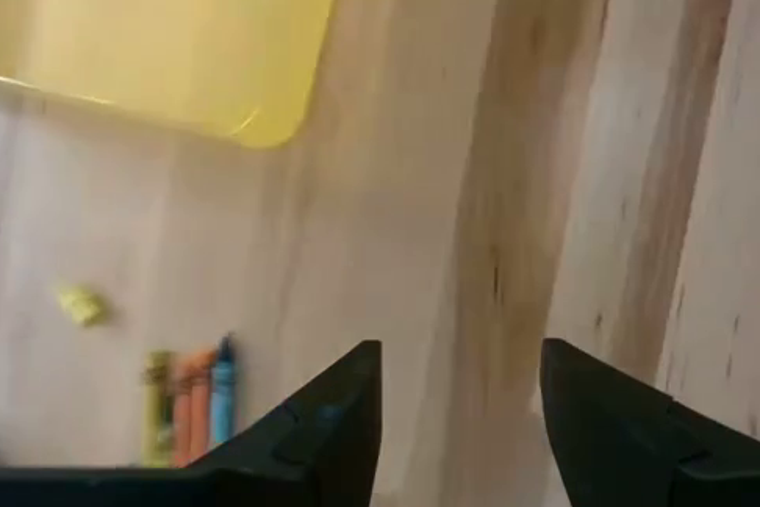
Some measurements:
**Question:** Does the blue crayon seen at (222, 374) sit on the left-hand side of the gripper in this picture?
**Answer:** Yep.

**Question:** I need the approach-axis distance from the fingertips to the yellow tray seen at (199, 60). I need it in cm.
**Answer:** ~15 cm.

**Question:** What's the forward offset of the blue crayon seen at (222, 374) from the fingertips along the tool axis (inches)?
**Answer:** ~4 in.

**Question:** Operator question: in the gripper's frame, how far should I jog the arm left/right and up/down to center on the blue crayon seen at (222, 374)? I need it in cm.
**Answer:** Left by 10 cm; down by 6 cm.

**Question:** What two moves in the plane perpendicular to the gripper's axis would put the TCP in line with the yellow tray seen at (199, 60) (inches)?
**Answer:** Left by 4 in; up by 3 in.

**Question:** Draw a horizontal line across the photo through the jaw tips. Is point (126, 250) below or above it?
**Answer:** Above.

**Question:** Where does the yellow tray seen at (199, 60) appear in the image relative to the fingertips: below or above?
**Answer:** Above.

